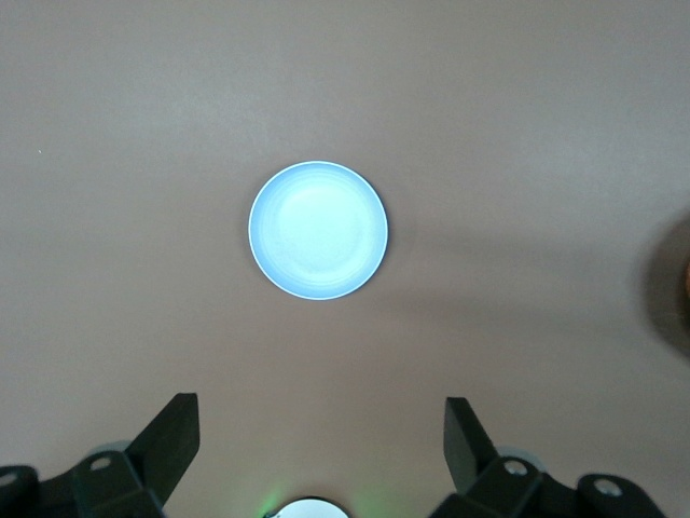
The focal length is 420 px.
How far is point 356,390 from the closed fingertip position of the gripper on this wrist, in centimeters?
53.0

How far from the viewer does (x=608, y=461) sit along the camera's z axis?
0.69 m

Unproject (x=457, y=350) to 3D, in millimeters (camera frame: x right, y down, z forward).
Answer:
(171, 136, 654)

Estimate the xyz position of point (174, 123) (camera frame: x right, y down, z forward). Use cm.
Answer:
(-25.0, -20.1, 59.6)

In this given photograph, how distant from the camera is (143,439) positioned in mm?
117

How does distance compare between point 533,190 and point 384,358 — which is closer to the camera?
point 533,190

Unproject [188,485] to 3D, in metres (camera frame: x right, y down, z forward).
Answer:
(-0.280, 0.387, 0.724)

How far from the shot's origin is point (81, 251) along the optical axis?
64.1 cm

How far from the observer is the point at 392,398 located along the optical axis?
2.215 feet

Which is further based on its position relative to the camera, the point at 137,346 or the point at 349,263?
the point at 137,346

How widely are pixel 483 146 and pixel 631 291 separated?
31.7cm

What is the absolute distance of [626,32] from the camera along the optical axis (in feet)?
1.81

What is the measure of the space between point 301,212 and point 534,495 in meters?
0.55

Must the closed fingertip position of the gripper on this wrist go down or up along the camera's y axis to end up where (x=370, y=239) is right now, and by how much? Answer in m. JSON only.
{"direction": "up", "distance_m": 0.098}

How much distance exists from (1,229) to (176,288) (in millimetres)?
281

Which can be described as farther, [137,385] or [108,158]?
[137,385]

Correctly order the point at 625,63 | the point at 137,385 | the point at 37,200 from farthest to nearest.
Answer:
the point at 137,385 → the point at 37,200 → the point at 625,63

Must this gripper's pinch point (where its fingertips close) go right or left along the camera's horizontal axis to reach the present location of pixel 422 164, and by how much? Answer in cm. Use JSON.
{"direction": "right", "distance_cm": 11.6}

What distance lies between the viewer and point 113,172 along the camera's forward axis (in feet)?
2.01

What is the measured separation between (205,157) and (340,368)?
1.251ft

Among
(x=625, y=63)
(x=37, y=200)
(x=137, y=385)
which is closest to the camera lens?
(x=625, y=63)

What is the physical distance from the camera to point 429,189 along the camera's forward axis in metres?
0.60

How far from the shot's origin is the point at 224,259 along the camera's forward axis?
63.6cm

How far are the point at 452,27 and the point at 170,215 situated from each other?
1.572ft

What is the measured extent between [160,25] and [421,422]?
708 mm

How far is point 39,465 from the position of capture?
0.72 meters

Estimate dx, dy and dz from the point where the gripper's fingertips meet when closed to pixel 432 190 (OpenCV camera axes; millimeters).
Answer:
(132, -168, 440)
